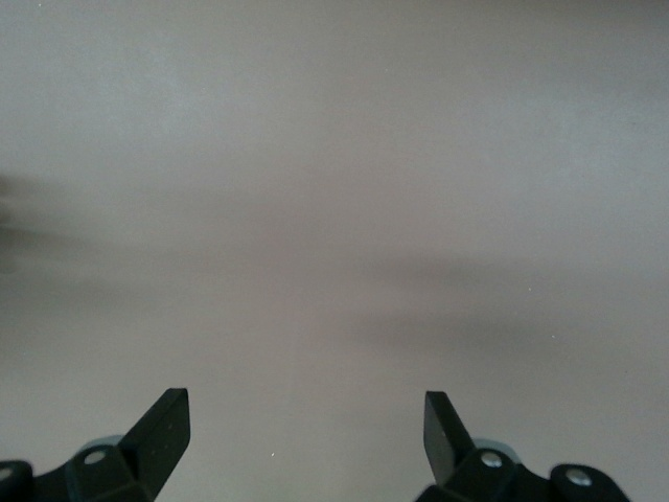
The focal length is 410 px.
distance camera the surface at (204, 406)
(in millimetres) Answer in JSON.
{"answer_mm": 552}
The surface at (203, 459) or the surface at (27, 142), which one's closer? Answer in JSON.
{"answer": "surface at (27, 142)"}
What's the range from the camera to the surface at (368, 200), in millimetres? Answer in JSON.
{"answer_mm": 498}
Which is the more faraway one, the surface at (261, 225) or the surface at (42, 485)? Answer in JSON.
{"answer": "surface at (261, 225)"}
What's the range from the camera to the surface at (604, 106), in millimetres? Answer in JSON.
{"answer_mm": 482}
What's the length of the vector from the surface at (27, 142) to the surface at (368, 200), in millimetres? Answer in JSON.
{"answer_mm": 409}
